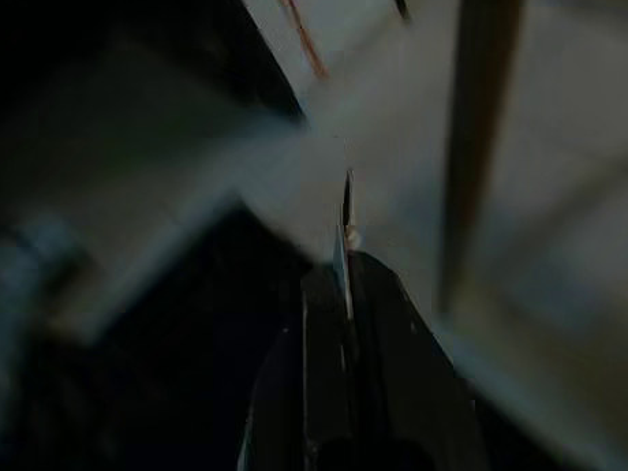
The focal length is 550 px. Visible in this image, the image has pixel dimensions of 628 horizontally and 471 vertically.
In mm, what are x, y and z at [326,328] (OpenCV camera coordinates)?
(2, 14, 83)

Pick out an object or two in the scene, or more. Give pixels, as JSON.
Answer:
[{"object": "thin scrap", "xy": [346, 209]}]

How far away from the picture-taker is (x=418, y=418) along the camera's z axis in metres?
0.070

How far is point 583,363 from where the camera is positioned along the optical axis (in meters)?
0.945

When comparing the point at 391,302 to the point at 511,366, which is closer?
the point at 391,302

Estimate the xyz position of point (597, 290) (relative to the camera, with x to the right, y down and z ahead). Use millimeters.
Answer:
(491, 93, 978)

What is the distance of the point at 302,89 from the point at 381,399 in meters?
0.906

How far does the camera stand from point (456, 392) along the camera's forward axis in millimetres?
75

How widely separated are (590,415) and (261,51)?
2.595 ft

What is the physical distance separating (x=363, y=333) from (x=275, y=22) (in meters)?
0.873

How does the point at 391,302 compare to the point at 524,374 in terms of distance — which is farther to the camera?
the point at 524,374

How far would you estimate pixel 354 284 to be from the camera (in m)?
0.092

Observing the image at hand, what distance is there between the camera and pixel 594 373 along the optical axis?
3.076 ft

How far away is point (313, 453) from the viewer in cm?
6.7

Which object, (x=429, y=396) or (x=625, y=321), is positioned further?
(x=625, y=321)

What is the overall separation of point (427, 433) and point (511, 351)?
97.3 centimetres

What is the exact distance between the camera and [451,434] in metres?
0.069

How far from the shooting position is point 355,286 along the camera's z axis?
91 mm
